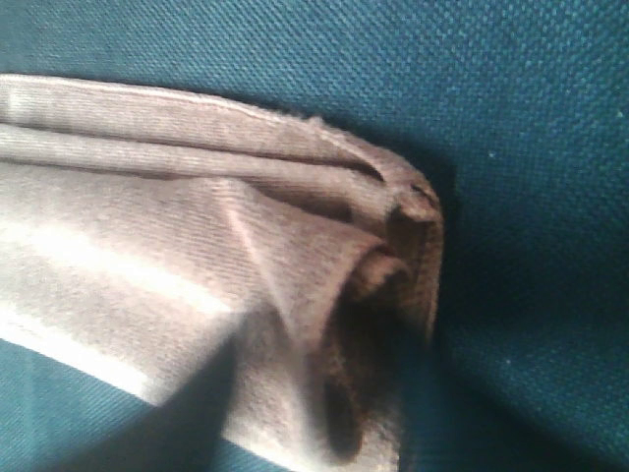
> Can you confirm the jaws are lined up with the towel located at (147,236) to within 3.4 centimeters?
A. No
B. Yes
A. No
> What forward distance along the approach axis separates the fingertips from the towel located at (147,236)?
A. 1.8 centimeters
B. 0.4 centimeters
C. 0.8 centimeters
A. 1.8 centimeters
